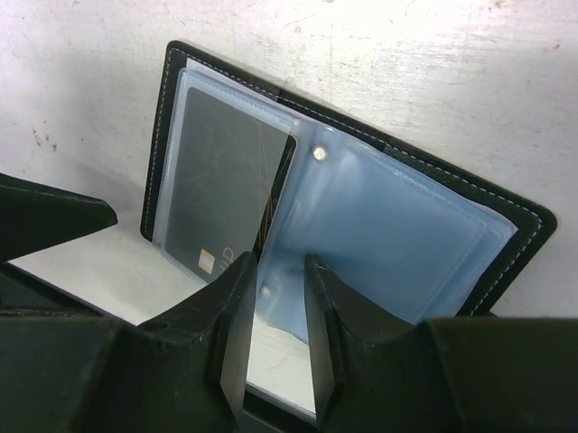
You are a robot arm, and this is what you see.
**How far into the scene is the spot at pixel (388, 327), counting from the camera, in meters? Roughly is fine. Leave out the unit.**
0.07

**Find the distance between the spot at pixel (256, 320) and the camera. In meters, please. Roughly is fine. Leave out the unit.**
0.18

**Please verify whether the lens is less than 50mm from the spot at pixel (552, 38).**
Nope.

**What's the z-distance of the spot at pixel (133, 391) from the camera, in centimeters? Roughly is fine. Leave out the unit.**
4

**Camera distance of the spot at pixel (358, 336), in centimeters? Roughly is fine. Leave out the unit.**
6

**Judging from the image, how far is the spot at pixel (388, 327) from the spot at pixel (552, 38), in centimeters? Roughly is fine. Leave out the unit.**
9

